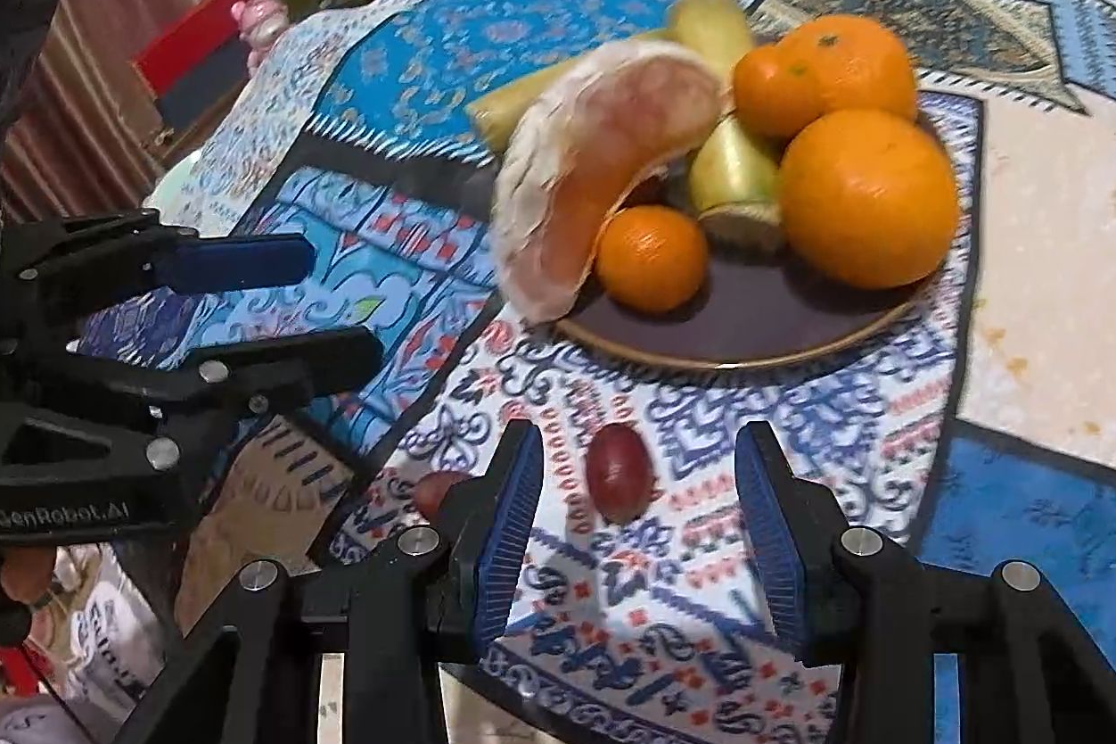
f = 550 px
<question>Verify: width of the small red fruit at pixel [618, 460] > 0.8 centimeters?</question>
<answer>yes</answer>
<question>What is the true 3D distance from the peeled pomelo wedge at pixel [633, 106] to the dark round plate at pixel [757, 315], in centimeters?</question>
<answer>roughly 8.2 centimeters</answer>
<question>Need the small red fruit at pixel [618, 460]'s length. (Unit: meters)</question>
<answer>around 0.029 meters</answer>
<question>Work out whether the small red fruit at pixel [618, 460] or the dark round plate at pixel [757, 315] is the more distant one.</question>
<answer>The dark round plate sits farther back.</answer>
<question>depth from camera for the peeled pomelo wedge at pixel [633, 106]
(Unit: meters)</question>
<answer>Looks like 0.175 meters.</answer>
